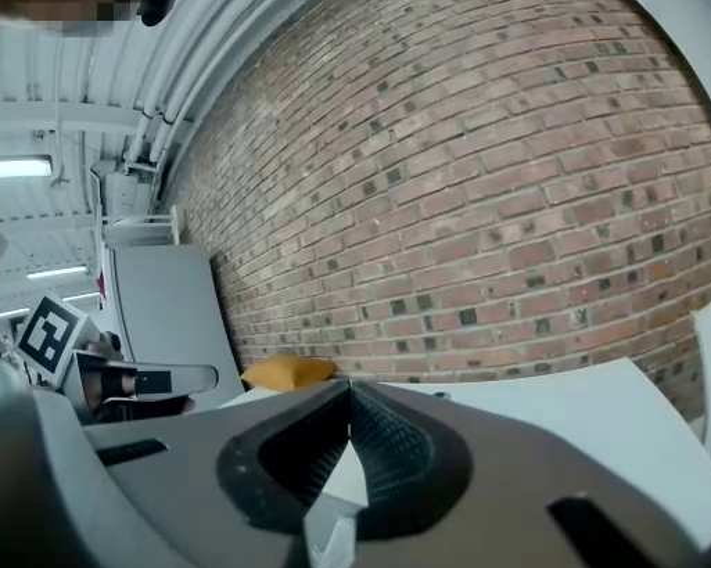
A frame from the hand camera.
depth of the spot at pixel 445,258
Approximately 0.499 metres
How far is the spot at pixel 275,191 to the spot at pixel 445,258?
Approximately 0.682 metres
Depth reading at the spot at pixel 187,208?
Approximately 1.312 metres
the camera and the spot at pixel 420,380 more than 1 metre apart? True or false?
False
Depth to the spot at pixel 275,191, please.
Approximately 0.768 metres
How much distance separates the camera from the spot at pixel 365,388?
Approximately 0.097 metres
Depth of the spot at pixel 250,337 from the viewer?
Approximately 1.017 metres
